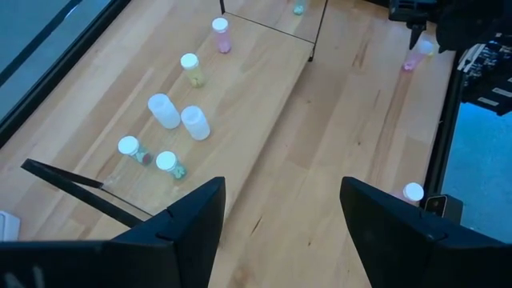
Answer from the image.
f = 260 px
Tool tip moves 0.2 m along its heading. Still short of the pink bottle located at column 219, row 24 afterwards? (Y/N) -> Y
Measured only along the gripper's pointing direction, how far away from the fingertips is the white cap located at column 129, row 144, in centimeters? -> 24 cm
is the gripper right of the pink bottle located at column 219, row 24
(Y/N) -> Y
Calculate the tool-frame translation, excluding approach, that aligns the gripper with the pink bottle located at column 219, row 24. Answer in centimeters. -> left: 8 cm and up: 10 cm
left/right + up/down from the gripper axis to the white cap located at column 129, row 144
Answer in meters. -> left: 0.19 m and down: 0.06 m
